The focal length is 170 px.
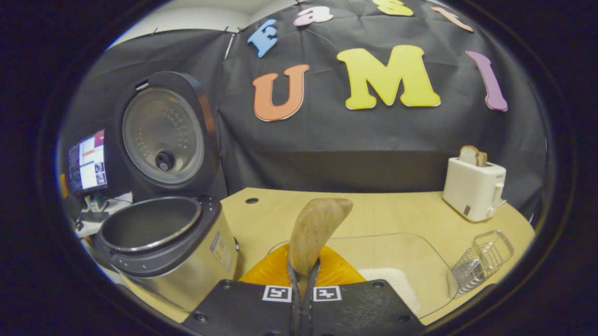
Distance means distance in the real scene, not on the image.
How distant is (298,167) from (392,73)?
61.7cm

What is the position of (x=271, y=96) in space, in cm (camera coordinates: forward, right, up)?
(77.6, -13.4, 40.6)

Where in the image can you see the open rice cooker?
(170, 247)

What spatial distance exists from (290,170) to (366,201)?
400 millimetres

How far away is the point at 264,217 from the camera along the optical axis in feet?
1.540

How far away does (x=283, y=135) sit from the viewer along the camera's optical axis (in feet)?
2.553

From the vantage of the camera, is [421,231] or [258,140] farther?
[258,140]

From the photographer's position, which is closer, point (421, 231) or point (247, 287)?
point (247, 287)

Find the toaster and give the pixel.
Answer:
[473, 188]

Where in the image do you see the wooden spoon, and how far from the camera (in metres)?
(313, 234), 0.091 metres

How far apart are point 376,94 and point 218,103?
93.1 centimetres

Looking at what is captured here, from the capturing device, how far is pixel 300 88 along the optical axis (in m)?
0.693

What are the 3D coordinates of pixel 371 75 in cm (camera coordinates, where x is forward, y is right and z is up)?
(52.1, 27.2, 40.8)

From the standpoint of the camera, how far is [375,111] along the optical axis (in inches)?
21.84

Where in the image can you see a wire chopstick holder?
(481, 260)

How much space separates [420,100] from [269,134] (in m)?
0.687

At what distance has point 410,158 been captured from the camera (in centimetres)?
52.6

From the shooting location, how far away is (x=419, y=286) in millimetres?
145

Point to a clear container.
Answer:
(411, 260)

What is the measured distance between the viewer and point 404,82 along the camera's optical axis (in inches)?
18.12

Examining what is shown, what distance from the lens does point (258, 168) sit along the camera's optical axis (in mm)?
909

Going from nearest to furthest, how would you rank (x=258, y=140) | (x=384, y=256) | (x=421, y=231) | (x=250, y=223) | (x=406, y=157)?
1. (x=384, y=256)
2. (x=421, y=231)
3. (x=250, y=223)
4. (x=406, y=157)
5. (x=258, y=140)
